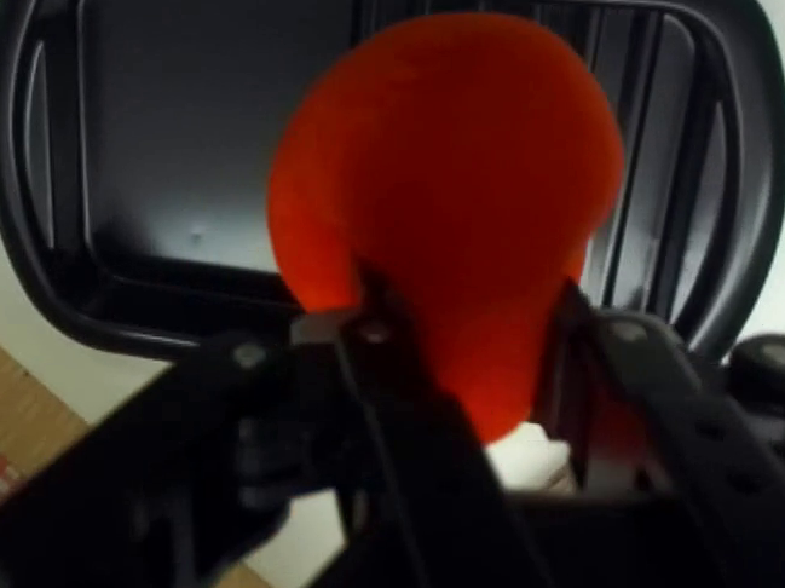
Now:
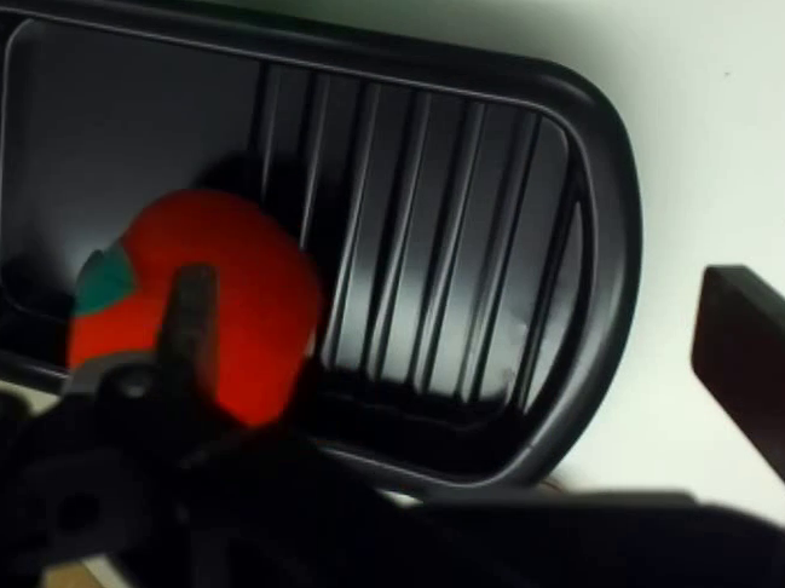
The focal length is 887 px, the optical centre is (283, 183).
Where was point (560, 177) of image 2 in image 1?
[687, 78]
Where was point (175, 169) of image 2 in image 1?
[270, 117]
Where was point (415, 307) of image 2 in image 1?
hidden
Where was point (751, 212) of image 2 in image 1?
out of view
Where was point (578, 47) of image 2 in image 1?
out of view
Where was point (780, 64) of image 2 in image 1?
out of view
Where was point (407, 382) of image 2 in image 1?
hidden
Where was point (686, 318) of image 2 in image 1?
out of view
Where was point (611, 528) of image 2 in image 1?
on the gripper
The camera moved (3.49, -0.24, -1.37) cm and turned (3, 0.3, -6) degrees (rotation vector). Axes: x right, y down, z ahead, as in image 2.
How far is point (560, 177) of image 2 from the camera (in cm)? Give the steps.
In image 1: (687, 78)
Lens distortion: small
Corrected for the turn = (687, 78) rotated by (-3, -0.3, 6) degrees = (686, 167)
Parallax in x = 686 - 560 = 126 px
Pixels from centre = 686 - 283 = 403 px
Depth = (focal length × move right - pixels from centre × move ahead) / parallax = (887 × 3.49 - 403 × (-1.37)) / 126 = (3095.63 - (-552.11)) / 126 = 3647.74 / 126 = 29.0 cm
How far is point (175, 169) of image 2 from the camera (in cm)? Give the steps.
In image 1: (270, 117)
Lens distortion: small
Corrected for the turn = (270, 117) rotated by (-3, -0.3, 6) degrees = (270, 162)
Parallax in x = 270 - 175 = 95 px
Pixels from centre = 270 - 283 = -13 px
Depth = (focal length × move right - pixels from centre × move ahead) / parallax = (887 × 3.49 - (-13) × (-1.37)) / 95 = (3095.63 - 17.81) / 95 = 3077.82 / 95 = 32.4 cm
